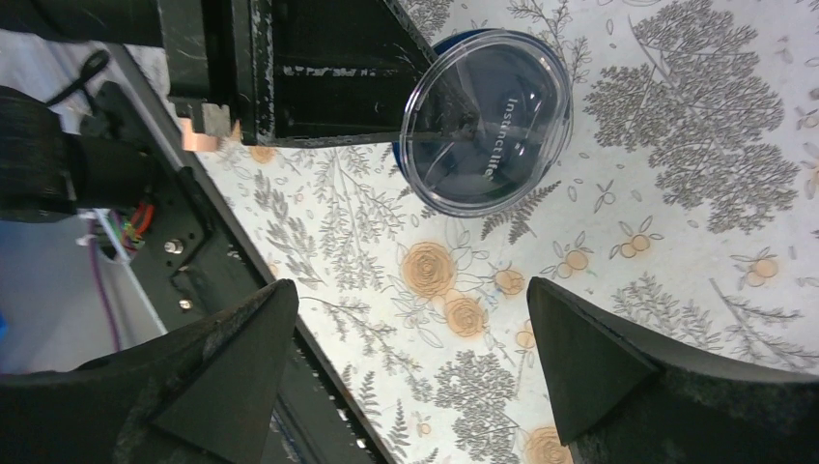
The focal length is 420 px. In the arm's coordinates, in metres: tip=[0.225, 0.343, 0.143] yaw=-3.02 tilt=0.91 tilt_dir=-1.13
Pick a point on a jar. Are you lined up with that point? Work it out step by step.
Jar: pixel (486, 121)
Going straight down, the gripper lands at: (493, 257)
Gap right in the image ~ 0.022 m
Gap up in the image ~ 0.062 m
Image right, in the arm's axes = (cos(yaw), sin(yaw)) = (cos(-3.02), sin(-3.02)) = (-0.993, -0.121)
Image up, in the arm's axes = (-sin(yaw), cos(yaw)) = (0.121, -0.993)
Move = gap right * image right + gap up * image up = 0.022 * (-0.993, -0.121) + 0.062 * (0.121, -0.993) = (-0.014, -0.064) m
Target = tip + move = (0.225, 0.343) + (-0.014, -0.064) = (0.211, 0.279) m
Distance to move = sqrt((-0.014)**2 + (-0.064)**2) = 0.066 m
Lined up (within 0.02 m)? 0.066 >= 0.02, so no
